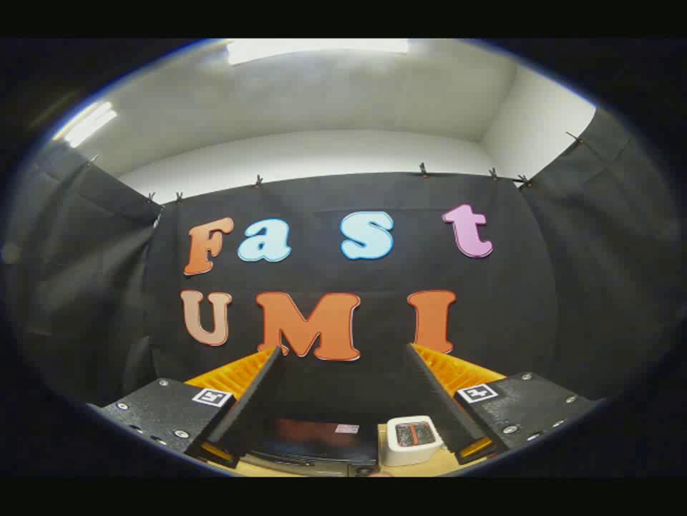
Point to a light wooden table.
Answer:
(398,471)

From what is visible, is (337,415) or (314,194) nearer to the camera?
(337,415)

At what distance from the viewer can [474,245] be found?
2.403 feet

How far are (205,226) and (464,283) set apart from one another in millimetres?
1040

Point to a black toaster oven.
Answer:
(309, 441)

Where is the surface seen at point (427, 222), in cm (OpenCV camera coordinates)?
(29.3, -14.4, 77.4)

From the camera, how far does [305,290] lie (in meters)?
0.74

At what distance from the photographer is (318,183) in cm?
87.7

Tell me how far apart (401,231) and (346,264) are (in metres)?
0.23

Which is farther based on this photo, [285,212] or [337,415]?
[285,212]

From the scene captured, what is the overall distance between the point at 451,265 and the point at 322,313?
0.45 meters

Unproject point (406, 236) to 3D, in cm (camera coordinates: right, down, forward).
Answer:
(21.2, -8.2, 76.3)

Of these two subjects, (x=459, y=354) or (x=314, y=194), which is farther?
(x=314, y=194)

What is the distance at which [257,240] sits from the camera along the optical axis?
815mm

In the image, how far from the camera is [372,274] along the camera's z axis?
0.73 m

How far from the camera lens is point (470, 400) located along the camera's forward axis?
66 millimetres

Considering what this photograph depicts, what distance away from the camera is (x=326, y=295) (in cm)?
72.3

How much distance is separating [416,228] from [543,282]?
0.58 metres

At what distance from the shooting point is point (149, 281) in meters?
0.85
